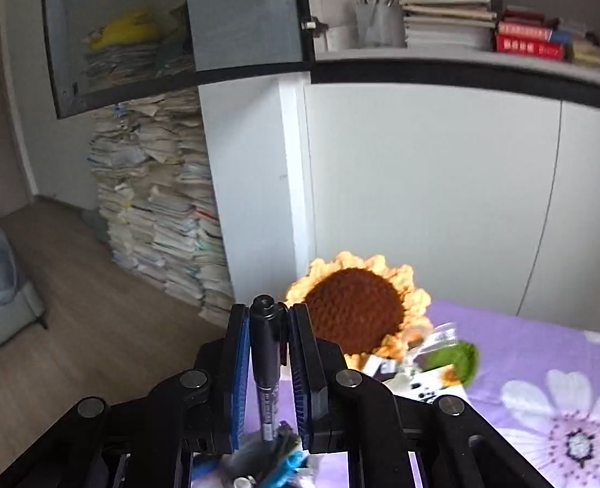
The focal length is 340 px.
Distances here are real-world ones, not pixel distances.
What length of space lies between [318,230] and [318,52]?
0.406 metres

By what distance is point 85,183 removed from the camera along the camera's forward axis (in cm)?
206.2

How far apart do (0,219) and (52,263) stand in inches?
68.75

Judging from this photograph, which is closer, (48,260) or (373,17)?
(373,17)

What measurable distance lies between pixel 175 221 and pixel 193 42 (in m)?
0.821

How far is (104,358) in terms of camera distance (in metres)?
1.041

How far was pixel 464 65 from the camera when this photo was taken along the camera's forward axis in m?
0.498

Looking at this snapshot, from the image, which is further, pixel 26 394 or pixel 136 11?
pixel 26 394

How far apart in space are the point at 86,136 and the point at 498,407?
2368 millimetres

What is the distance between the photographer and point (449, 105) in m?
0.527

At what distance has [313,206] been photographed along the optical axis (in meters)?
0.785

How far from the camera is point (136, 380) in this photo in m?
0.971

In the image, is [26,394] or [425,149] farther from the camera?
[26,394]

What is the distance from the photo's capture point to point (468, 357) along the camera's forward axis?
36.7 centimetres

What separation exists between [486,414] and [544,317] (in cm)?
44.1

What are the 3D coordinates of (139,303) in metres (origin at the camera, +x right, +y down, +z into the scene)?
(-0.684, 0.266, 1.326)

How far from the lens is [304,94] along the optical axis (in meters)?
0.656

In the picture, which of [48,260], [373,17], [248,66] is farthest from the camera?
[48,260]

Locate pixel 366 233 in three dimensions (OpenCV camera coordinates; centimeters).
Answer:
(14.7, -2.2, 74.5)

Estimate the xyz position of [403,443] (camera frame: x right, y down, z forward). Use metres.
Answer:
(0.023, 0.042, 0.060)

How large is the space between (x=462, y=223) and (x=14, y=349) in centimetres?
164.4

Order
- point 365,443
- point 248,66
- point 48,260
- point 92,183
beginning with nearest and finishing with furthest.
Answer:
point 365,443
point 248,66
point 48,260
point 92,183

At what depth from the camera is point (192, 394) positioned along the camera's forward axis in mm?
73
